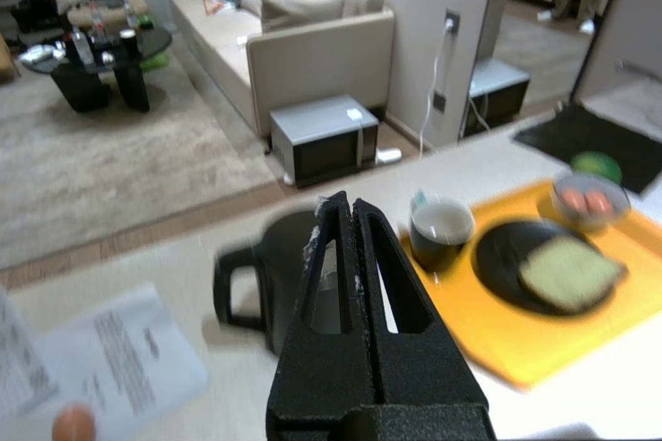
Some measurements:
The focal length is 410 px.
- A cursor meant for the mug seen at <442, 221> was placed on the bread seen at <569, 275> by mistake. Which direction, as seen in this photo, corrects it: left or right?
- left
- To lose sight of the bread seen at <569, 275> as quickly as possible by panning, which way should the camera go, right or left?
- left
